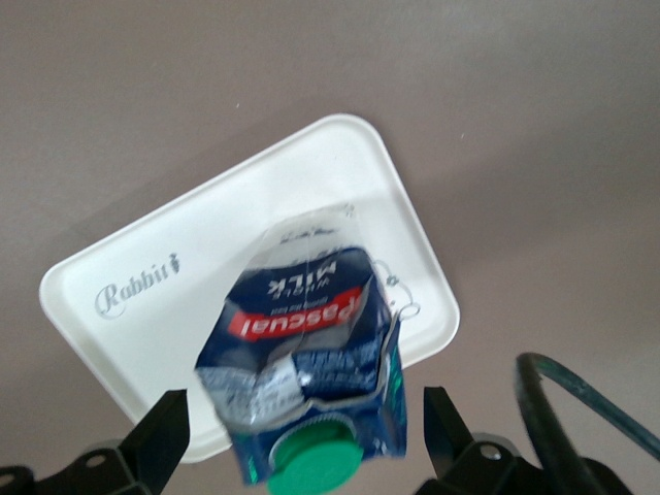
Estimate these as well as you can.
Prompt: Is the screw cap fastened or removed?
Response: Fastened.

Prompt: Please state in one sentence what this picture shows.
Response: The picture shows a blue and white Pascual milk carton with a green cap in front of a white rectangular tray, with parts of a black gripper at the lower edge.

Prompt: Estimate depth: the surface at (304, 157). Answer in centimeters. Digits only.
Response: 30.3

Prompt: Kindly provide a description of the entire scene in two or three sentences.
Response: A white rectangular tray with rounded corners, printed with the word "Rabbit", rests at an angle on a plain greyish-brown surface. A blue and white milk carton with a red Pascual label and a green cap overlaps the tray, its lettering appearing upside down. Two black gripper fingers are visible along the lower edge, and a dark cable curves through the lower right.

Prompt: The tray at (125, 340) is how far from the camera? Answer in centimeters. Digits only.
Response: 34.1

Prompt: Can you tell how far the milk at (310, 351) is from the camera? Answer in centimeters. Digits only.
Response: 13.8

